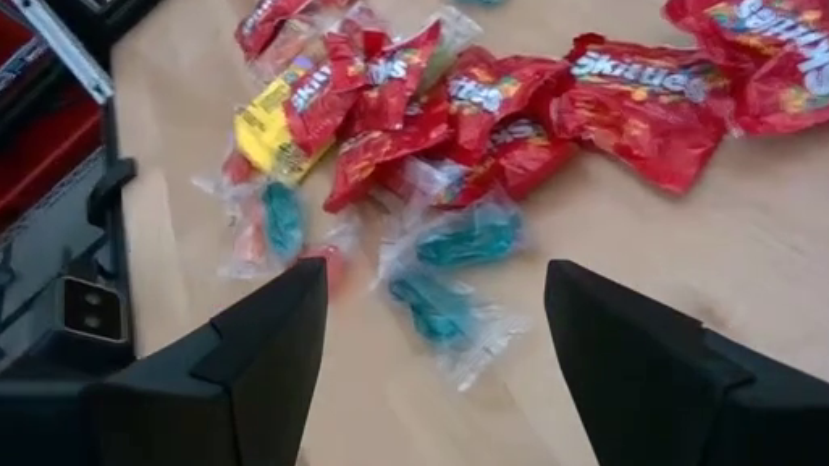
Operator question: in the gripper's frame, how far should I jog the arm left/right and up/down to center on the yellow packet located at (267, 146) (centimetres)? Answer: It's 9.0cm to the left and 4.0cm down.
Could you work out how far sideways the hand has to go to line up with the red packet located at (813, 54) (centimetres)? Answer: Around 14.7cm to the right.
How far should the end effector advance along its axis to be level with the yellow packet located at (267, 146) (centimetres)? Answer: 23.1cm along the approach axis.
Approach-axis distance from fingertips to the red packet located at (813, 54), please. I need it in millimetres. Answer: It's 102mm.
